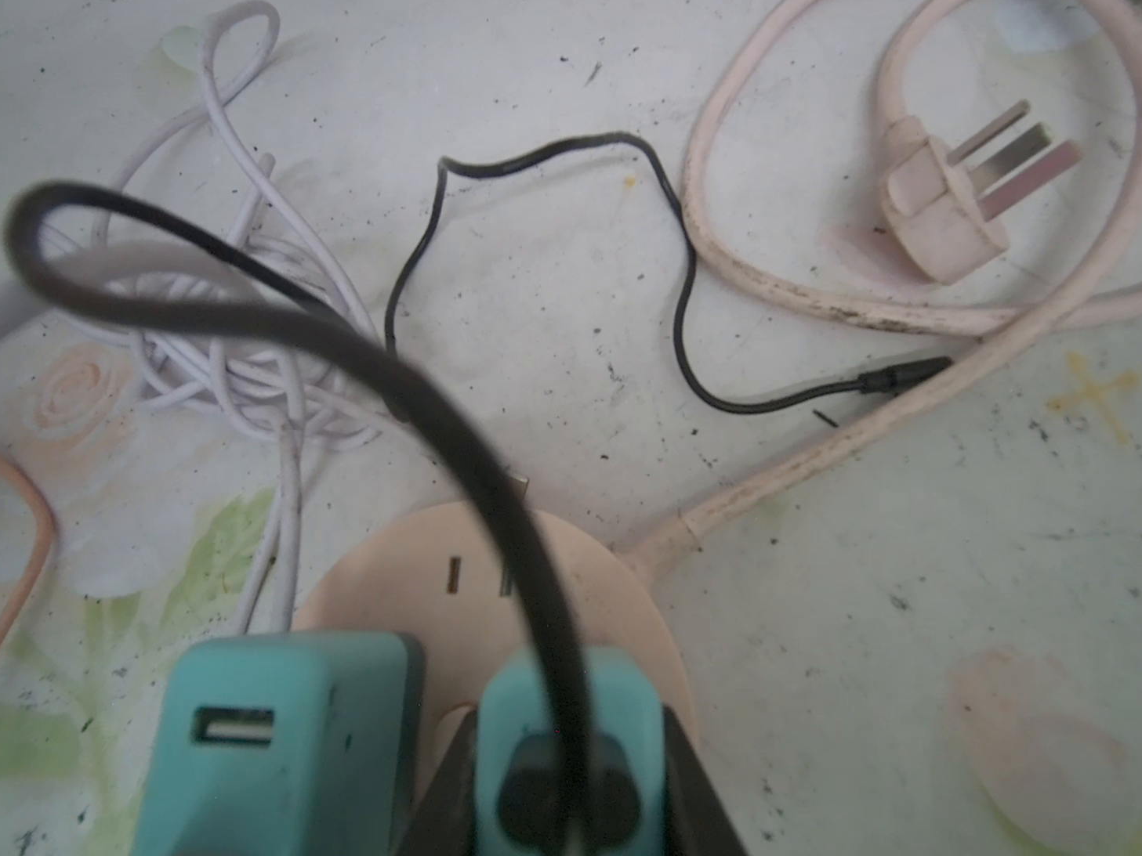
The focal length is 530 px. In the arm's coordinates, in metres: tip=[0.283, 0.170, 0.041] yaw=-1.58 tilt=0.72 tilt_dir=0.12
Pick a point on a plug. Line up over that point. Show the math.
Plug: at (942, 210)
Going straight down, the gripper lands at: (564, 739)
Offset right in the picture ≈ 0.099 m
Offset up in the picture ≈ 0.115 m
Picture right, in the arm's axes = (cos(yaw), sin(yaw)) = (cos(-1.58), sin(-1.58)) = (-0.009, -1.000)
Picture up, in the arm's axes = (-sin(yaw), cos(yaw)) = (1.000, -0.009)
Move = offset right · picture right + offset up · picture up = 0.099 · (-0.009, -1.000) + 0.115 · (1.000, -0.009) = (0.114, -0.100) m
Goal = tip + move = (0.283, 0.170) + (0.114, -0.100) = (0.397, 0.070) m
Length of the move = √(0.114² + (-0.100)²) = 0.152 m
Lined up already (within 0.02 m)? 0.152 ≥ 0.02, so no
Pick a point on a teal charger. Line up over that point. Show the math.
Teal charger: at (279, 781)
Going straight down, the gripper lands at: (564, 739)
Offset right in the picture ≈ -0.038 m
Offset up in the picture ≈ 0.000 m
Picture right, in the arm's axes = (cos(yaw), sin(yaw)) = (cos(-1.58), sin(-1.58)) = (-0.009, -1.000)
Picture up, in the arm's axes = (-sin(yaw), cos(yaw)) = (1.000, -0.009)
Move = offset right · picture right + offset up · picture up = -0.038 · (-0.009, -1.000) + 0.000 · (1.000, -0.009) = (0.000, 0.038) m
Goal = tip + move = (0.283, 0.170) + (0.000, 0.038) = (0.283, 0.208) m
Length of the move = √(0.000² + 0.038²) = 0.038 m
Lined up already (within 0.02 m)? 0.038 ≥ 0.02, so no
